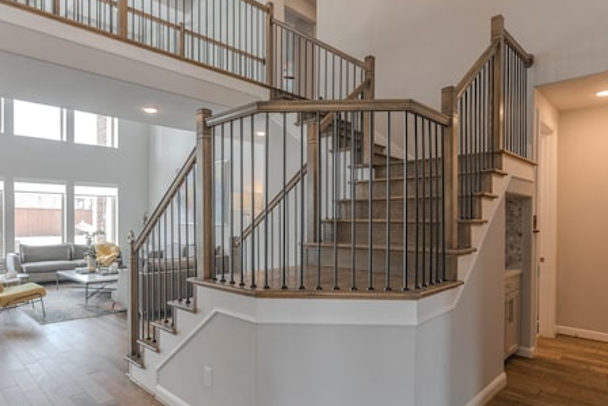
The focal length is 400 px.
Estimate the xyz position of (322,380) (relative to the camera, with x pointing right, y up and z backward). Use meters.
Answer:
(0.09, -0.93, -2.06)

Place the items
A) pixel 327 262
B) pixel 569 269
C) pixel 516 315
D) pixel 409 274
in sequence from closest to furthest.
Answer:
pixel 409 274 < pixel 327 262 < pixel 516 315 < pixel 569 269

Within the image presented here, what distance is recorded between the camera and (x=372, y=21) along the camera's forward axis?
5.17 meters

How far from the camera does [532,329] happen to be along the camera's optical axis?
4.00m

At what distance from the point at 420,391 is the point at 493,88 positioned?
2353 mm

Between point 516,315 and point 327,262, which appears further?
point 516,315

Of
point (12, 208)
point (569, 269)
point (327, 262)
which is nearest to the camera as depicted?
point (327, 262)

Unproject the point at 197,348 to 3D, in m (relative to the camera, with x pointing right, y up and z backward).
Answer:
(-0.67, -0.91, -2.38)

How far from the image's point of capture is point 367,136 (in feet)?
14.3

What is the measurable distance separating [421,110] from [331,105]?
517 mm

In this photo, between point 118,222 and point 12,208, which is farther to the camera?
point 118,222

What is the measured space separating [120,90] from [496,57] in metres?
3.50

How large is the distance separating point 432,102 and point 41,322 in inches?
212

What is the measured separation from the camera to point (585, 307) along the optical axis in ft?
15.3

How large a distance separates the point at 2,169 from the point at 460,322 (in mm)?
9048

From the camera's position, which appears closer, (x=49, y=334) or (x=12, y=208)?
(x=49, y=334)

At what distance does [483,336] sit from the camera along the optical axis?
2926 mm

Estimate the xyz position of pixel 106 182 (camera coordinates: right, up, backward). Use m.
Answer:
(-4.94, 0.51, -9.50)

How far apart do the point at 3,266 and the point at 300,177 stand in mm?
7472

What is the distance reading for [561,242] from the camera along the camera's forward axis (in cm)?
482

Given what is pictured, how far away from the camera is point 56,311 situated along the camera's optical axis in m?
5.23

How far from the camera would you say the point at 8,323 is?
4563 millimetres

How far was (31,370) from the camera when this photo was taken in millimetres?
3133
